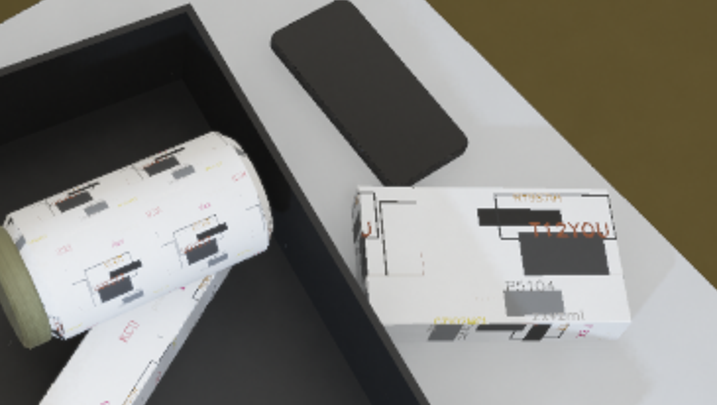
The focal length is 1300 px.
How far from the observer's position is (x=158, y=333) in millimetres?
730

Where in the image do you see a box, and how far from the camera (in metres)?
(490,264), 0.794 metres

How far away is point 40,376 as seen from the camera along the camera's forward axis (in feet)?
2.439

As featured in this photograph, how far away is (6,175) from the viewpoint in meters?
0.801

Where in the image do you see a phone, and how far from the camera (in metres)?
(368, 95), 0.865 metres

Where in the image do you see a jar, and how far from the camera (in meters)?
(126, 238), 0.681 meters

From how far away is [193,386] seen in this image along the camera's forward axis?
75.5 centimetres

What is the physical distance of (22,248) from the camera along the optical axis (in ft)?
2.200

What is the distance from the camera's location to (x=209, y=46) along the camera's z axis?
78.3cm

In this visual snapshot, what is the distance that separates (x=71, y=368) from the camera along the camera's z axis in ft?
2.337
